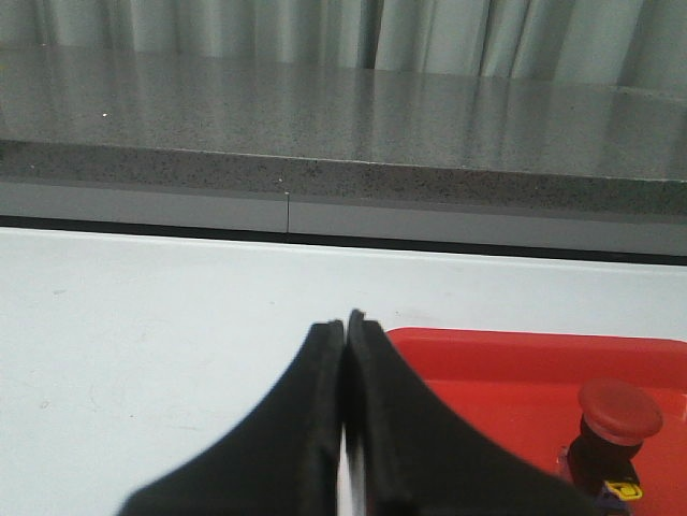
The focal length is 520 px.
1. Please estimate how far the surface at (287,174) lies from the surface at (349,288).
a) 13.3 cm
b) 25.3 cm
a
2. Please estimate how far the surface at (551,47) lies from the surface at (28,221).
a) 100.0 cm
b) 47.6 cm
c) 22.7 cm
a
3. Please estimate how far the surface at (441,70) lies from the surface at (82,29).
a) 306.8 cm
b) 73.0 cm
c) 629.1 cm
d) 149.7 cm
b
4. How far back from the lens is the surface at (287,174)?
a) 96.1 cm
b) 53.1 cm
b
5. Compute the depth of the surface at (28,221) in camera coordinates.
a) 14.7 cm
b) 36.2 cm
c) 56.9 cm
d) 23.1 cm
c
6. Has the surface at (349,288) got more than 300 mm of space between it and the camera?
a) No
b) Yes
b
